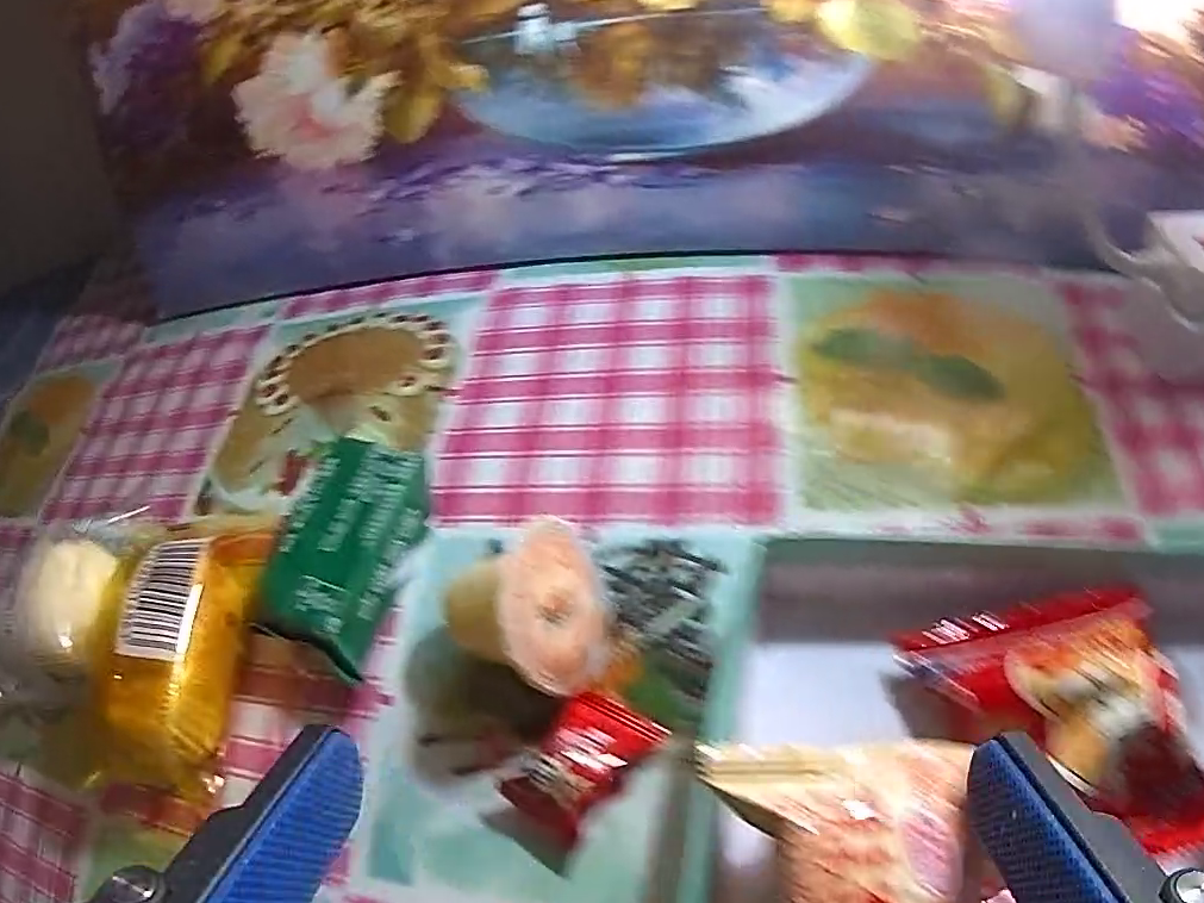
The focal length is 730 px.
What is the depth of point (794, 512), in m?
0.230
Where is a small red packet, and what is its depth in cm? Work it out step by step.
Pixel: (596, 743)
Edges: (549, 733), (615, 791)
Size in the image = √((615 - 549)² + (791 - 733)²) = 88 px
Real size ≈ 2.4 cm
Distance = focal length · real size / size in the image = 730 · 2.4 / 88 = 19.9 cm
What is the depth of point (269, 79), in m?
0.261
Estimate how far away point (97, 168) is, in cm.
39.1
